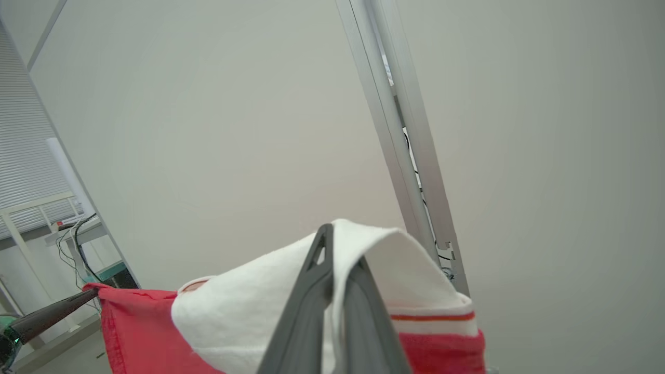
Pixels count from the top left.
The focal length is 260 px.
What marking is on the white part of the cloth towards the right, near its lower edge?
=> It has a red stripe running across it.
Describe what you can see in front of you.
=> A white and red piece of cloth is bunched up at the bottom of the view, partly behind the dark grey gripper fingers. Behind it is a plain pale wall with a tall metal channel that has cables running along it. On the left there are slatted blinds, a pale frame with loose wires, and a dark rod-like part that meets the red cloth.
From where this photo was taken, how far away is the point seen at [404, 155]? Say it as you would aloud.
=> Thirty-six centimetres
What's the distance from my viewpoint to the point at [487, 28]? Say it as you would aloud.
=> Twenty-eight centimetres
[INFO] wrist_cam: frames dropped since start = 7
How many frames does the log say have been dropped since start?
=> 7 frames
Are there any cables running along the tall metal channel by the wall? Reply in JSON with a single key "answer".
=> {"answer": "yes"}
